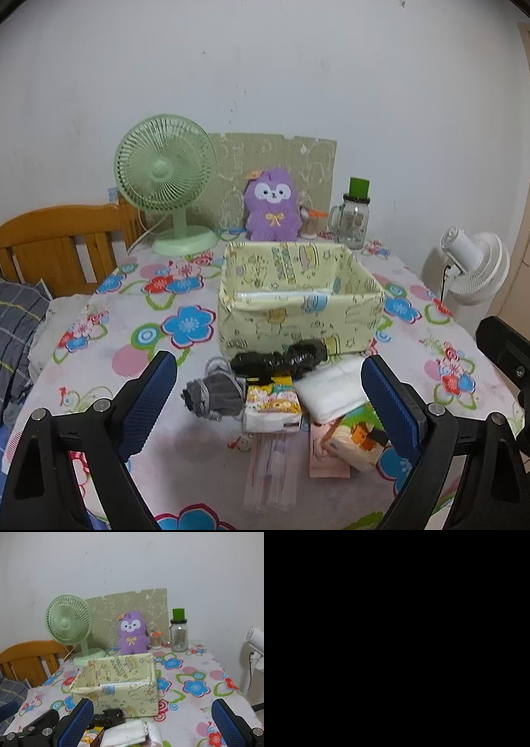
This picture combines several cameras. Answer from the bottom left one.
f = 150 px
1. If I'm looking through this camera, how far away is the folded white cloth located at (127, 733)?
About 23.0 cm.
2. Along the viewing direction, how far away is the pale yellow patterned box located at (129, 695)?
About 29.4 cm.
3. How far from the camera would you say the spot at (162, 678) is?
About 46.2 cm.
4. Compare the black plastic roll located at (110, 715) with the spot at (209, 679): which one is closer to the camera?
The black plastic roll located at (110, 715).
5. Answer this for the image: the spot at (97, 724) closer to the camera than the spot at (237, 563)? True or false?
True.
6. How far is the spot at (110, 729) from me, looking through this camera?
About 26.2 cm.
